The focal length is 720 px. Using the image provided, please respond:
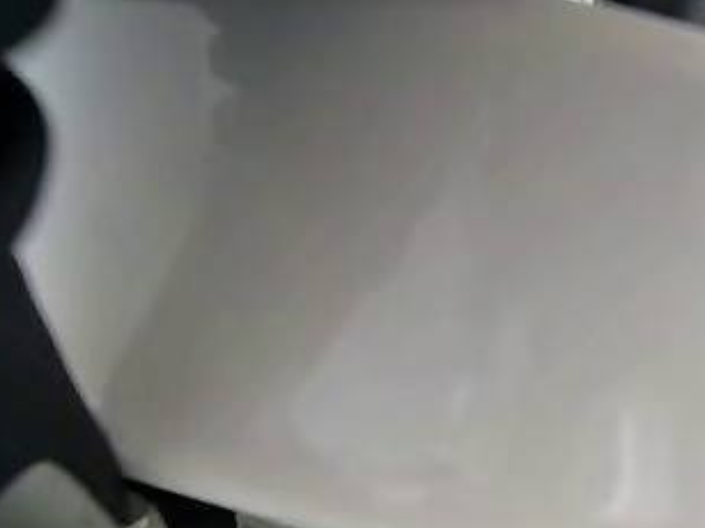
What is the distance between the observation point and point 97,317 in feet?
0.274

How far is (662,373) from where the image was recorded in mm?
66

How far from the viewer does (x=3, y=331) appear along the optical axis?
63 millimetres

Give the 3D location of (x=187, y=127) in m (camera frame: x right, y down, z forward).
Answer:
(-0.016, -0.013, 0.075)

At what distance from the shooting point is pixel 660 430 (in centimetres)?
6.7

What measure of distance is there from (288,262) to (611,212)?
0.034 metres

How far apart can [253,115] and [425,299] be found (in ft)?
0.081

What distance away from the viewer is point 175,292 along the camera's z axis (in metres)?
0.083

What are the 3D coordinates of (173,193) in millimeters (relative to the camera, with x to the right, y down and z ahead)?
(-18, -7, 79)

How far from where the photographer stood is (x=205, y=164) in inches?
3.03

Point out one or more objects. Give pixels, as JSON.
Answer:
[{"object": "dish", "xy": [630, 368]}]

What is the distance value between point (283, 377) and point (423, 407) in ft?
0.052

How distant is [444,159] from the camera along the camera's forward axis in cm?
6.9

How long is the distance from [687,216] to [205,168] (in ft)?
0.156

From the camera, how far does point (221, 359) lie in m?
0.082
